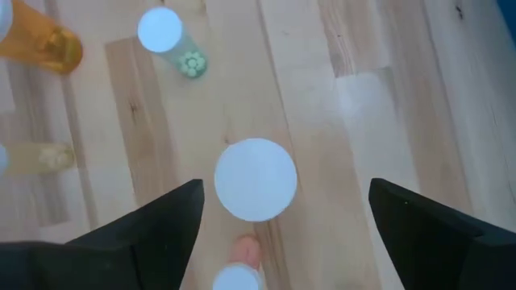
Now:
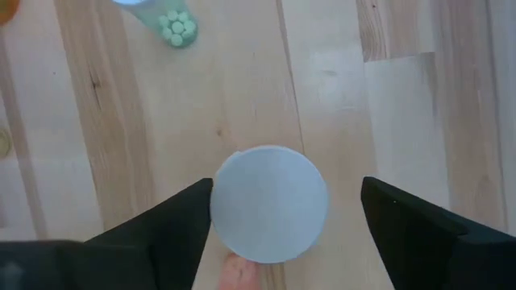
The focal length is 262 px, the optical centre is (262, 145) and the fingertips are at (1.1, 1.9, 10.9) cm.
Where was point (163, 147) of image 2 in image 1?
[183, 152]
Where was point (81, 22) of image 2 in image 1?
[123, 65]
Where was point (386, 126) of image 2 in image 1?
[358, 126]
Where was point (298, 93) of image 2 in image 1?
[286, 104]
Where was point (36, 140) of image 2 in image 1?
[91, 153]
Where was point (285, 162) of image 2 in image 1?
[264, 151]
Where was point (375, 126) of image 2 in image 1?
[348, 126]
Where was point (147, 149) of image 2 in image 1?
[171, 154]
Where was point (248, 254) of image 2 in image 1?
[244, 215]
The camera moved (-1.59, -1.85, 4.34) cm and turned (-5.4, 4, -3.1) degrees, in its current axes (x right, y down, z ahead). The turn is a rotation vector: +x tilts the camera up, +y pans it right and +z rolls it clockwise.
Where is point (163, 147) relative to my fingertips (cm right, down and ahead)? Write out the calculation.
In image 1: (183, 152)
Lens distortion: small
Without the rotation = (183, 152) rotated by (5.4, -4, 3.1) degrees = (163, 122)
Parallax in y = 122 - 147 = -25 px
Pixels from centre = 122 - 145 = -23 px
Depth = (focal length * move down - pixels from centre * move ahead) / parallax = (262 * (-1.85) - (-23) * 4.34) / (-25) = (-484.7 - (-99.82)) / (-25) = -384.88 / (-25) = 15.4 cm
Right of the camera = (x - centre x) * depth / focal length = (163 - 262) * 15.4 / 262 = -5.8 cm
Down from the camera = (y - centre y) * depth / focal length = (147 - 145) * 15.4 / 262 = 0.1 cm
Offset = (right, down, depth) - fingertips = (-5.8, 0.1, 15.4) - (1.1, 1.9, 10.9) = (-6.9, -1.8, 4.5) cm
Between the fingers? no
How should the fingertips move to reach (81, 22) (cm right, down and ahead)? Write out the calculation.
In image 1: (123, 65)
Lens distortion: small
Without the rotation = (123, 65) rotated by (5.4, -4, 3.1) degrees = (99, 24)
Parallax in x = 99 - 81 = 18 px
Pixels from centre = 99 - 262 = -163 px
Depth = (focal length * move right - pixels from centre * move ahead) / parallax = (262 * (-1.59) - (-163) * 4.34) / 18 = (-416.58 - (-707.42)) / 18 = 290.84 / 18 = 16.2 cm
Right of the camera ~ -11.4 cm
Down from the camera ~ -7.7 cm
Offset = (right, down, depth) - fingertips = (-11.4, -7.7, 16.2) - (1.1, 1.9, 10.9) = (-12.5, -9.6, 5.3) cm
Between the fingers? no
